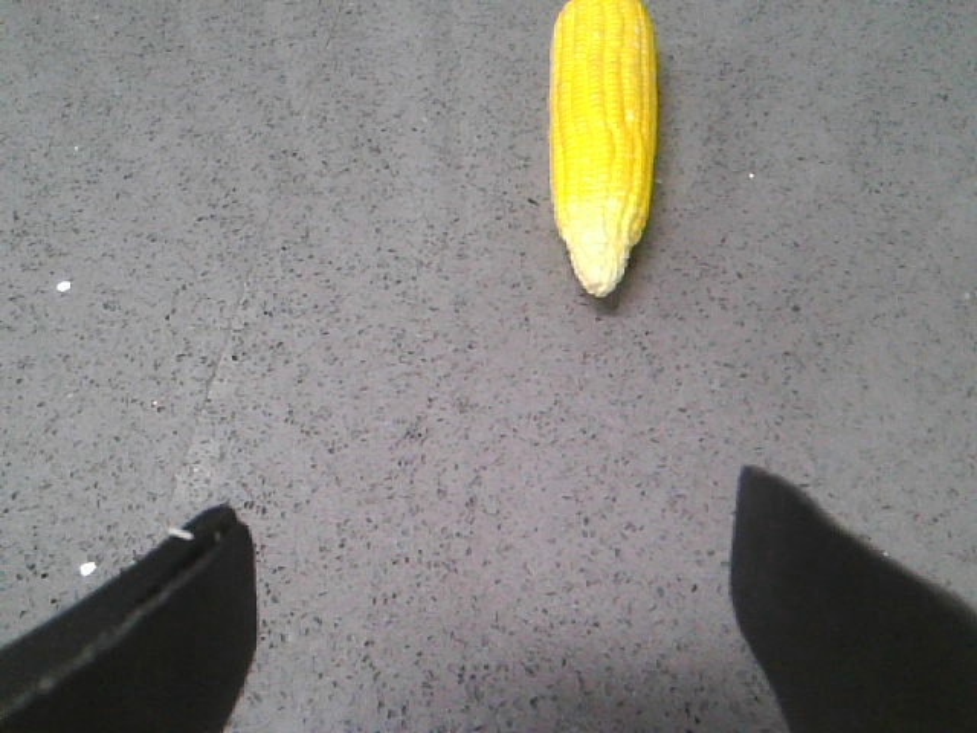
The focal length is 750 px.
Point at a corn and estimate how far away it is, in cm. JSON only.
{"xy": [602, 57], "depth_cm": 34.9}
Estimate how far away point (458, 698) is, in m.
0.236
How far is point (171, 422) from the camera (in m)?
0.293
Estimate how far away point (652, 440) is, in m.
0.286
